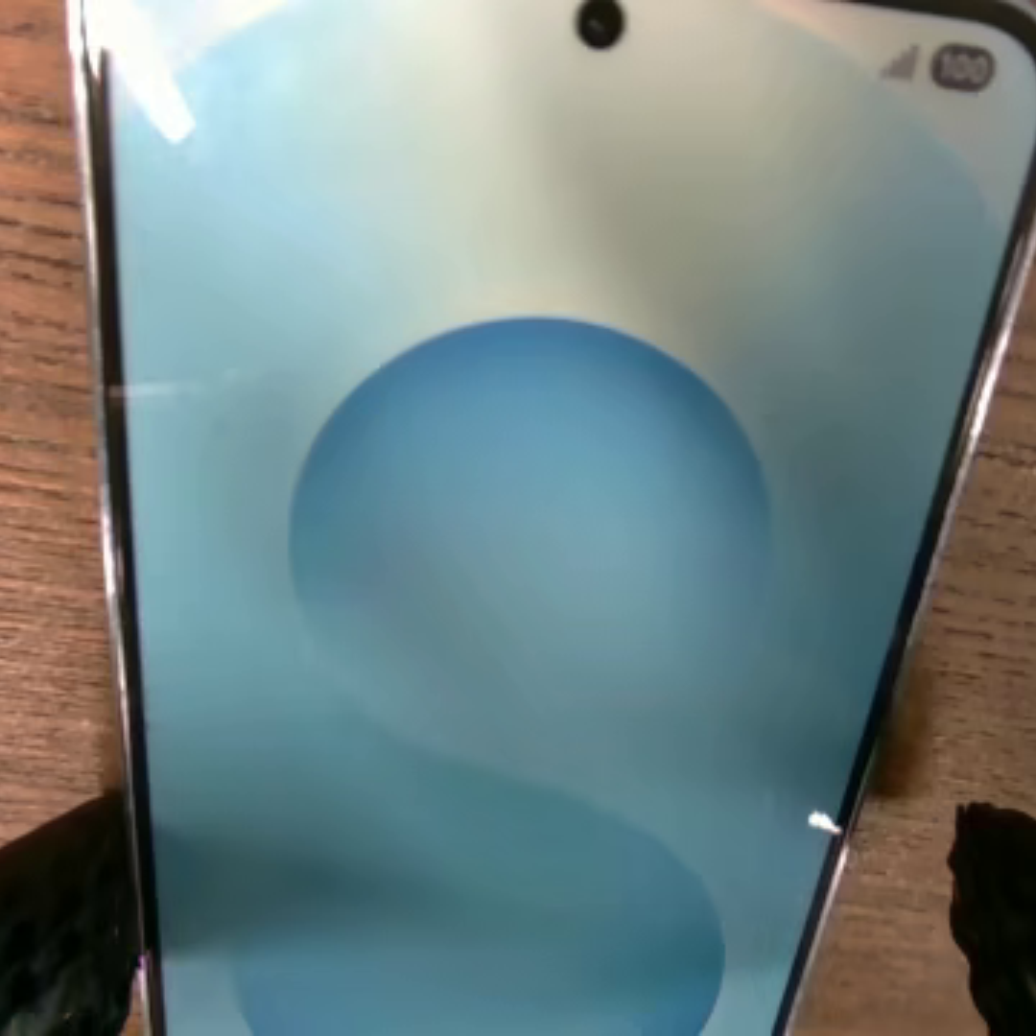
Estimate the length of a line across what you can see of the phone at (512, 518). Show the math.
Actual size ≈ 7.7 cm
Endpoints: (105, 518), (945, 518)
Size in the image = 945 - 105 = 840 px
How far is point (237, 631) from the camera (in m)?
0.083
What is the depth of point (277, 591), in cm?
8.2
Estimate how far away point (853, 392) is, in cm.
8.1
